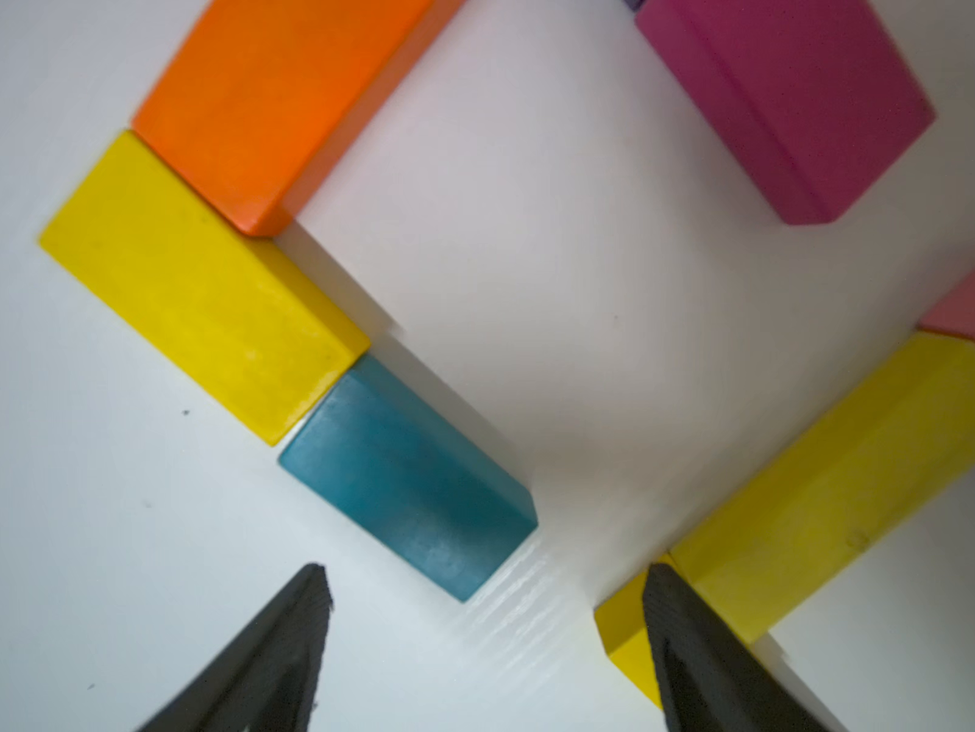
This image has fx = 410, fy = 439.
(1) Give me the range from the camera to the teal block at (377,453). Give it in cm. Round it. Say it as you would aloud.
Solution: Ten centimetres.
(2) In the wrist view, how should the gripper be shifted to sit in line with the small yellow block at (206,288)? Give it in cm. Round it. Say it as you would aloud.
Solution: Six centimetres left, then six centimetres up.
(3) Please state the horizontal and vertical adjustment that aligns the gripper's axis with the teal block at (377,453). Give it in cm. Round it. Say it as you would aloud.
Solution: Two centimetres left, then three centimetres up.
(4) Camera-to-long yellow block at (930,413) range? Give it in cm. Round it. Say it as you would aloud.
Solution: Ten centimetres.
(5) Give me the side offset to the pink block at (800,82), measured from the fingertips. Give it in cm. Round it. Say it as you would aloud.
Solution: Six centimetres right.
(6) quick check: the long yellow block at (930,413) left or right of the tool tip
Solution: Right.
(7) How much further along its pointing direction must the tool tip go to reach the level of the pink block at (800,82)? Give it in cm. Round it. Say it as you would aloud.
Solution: Four centimetres.
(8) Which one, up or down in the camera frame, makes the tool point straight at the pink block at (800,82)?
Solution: Up.
